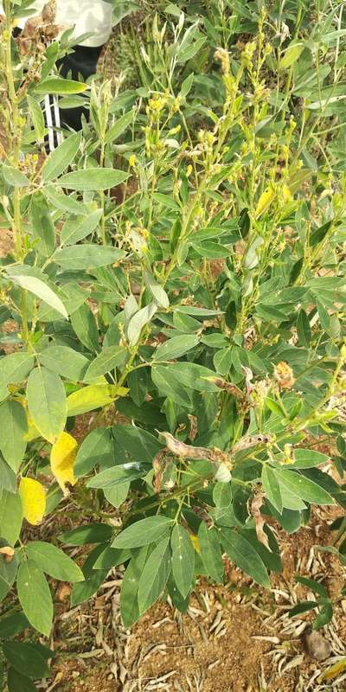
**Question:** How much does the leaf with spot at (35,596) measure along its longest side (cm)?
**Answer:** ~6.6 centimeters.

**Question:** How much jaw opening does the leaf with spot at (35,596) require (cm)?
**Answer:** ~2.6 centimeters.

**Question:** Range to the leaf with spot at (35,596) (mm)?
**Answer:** ~784 millimeters.

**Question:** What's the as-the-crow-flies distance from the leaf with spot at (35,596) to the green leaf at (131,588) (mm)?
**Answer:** ~89 millimeters.

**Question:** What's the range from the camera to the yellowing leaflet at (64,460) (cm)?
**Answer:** ~78.8 centimeters.

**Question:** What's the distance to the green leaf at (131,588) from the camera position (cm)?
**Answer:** ~82.5 centimeters.

